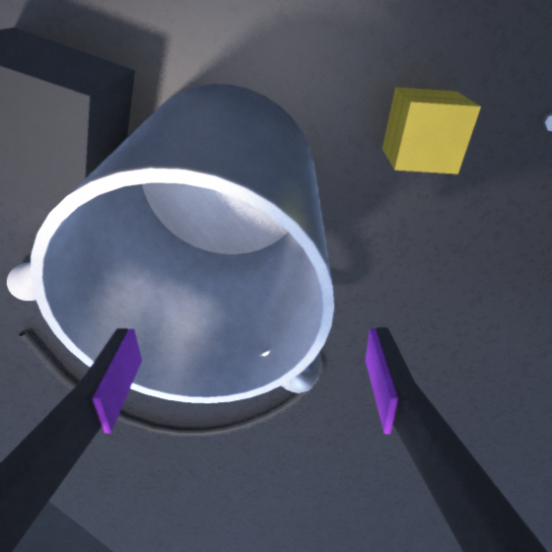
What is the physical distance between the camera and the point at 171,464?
0.348m

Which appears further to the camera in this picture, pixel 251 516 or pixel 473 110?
pixel 251 516

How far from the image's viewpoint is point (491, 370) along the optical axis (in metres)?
0.268

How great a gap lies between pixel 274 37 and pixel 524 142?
11.9 cm

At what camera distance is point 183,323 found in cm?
16.6

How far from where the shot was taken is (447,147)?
0.510 ft

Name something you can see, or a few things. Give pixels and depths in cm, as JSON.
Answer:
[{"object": "mug", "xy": [196, 251], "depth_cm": 20.8}, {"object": "cube", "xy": [429, 130], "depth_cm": 15.2}, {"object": "block", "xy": [56, 116], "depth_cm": 13.1}]

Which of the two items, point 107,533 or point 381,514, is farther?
point 107,533

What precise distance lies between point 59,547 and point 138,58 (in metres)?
2.665

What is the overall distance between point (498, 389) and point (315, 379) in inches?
7.19

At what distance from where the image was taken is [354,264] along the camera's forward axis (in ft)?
0.722

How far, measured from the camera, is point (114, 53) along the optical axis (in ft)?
0.531

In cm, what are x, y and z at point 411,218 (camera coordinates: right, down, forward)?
(6.9, -2.9, 20.3)

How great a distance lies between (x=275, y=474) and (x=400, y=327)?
0.195 metres

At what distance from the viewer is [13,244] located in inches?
8.56

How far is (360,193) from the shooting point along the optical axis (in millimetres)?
195

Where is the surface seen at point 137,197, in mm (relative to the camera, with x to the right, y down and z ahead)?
(-64, -36, 185)
